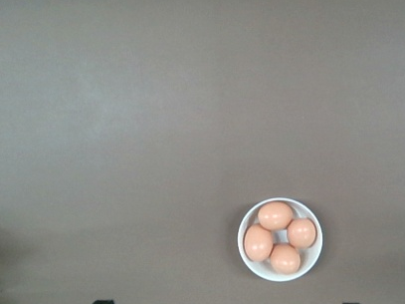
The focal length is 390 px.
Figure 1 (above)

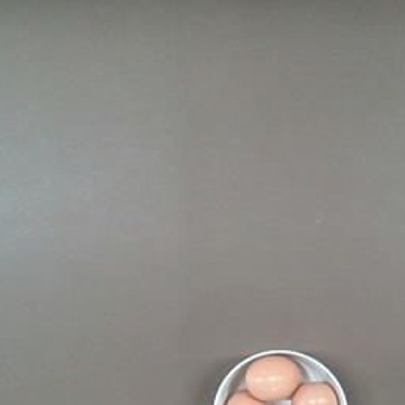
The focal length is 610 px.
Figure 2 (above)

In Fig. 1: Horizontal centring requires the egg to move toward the left.
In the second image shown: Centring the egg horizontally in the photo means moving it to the left.
